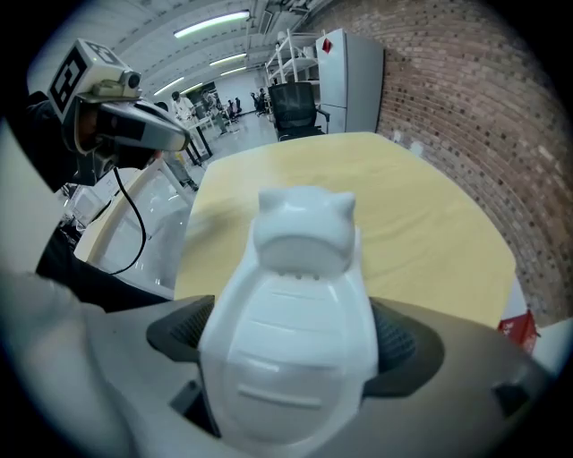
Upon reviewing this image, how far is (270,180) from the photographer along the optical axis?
0.24 metres

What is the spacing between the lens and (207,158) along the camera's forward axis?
247.8 centimetres

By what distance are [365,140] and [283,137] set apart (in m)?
1.15

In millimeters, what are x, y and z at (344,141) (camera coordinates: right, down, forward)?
(159, -256, 327)

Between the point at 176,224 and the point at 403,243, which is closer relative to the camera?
the point at 403,243

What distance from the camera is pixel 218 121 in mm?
3154

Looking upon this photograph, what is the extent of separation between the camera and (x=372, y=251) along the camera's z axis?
0.13m

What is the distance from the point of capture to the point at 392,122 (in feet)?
3.40

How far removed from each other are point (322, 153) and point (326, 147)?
0.05 metres

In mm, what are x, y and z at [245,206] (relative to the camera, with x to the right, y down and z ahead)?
(-67, -40, 204)

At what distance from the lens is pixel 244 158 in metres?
0.33

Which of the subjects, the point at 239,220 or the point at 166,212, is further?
the point at 166,212

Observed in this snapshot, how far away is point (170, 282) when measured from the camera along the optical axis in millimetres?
1005

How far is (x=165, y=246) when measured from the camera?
1.26 meters

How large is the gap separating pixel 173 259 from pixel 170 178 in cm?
81.5

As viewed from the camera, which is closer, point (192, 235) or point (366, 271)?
point (366, 271)

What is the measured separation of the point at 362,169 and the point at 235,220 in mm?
245
